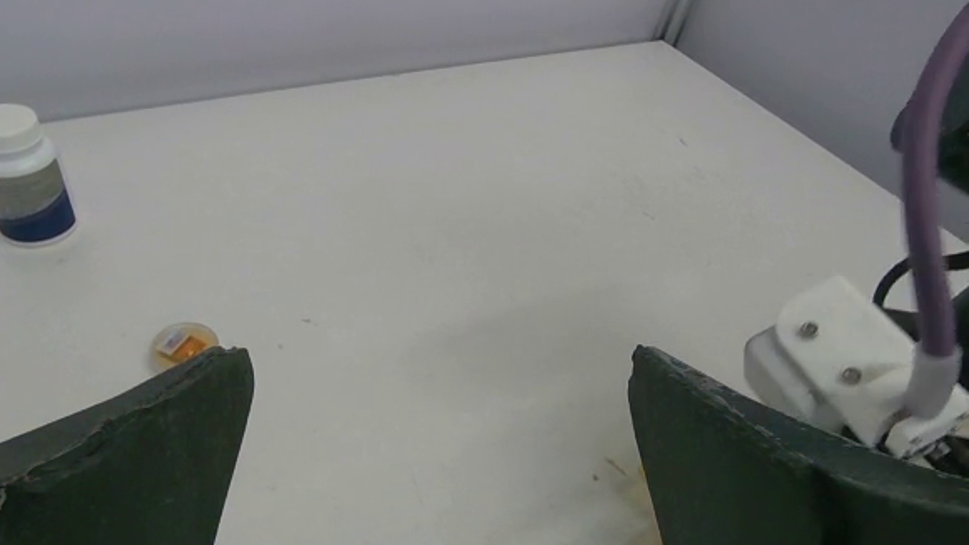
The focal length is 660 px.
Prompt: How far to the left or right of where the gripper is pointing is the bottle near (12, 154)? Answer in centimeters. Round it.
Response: left 27

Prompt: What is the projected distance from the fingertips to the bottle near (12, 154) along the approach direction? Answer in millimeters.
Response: 236

